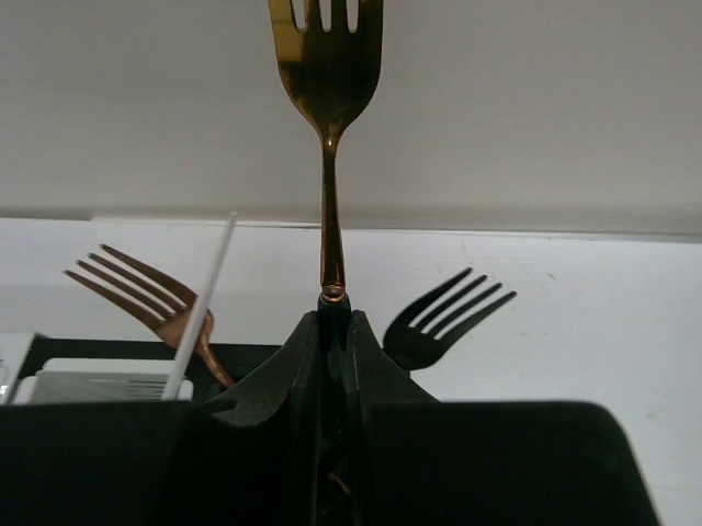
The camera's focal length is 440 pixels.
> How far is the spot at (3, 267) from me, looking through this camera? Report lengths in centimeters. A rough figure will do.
40
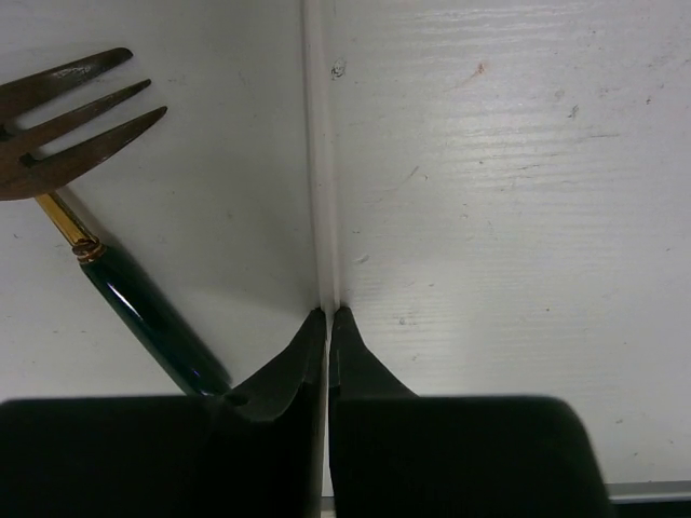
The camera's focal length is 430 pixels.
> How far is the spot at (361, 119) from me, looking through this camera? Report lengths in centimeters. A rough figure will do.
10
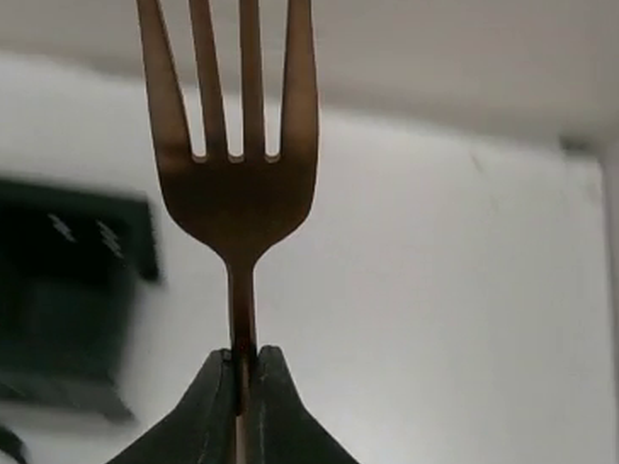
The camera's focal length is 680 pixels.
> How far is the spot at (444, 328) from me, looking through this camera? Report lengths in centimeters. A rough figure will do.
51
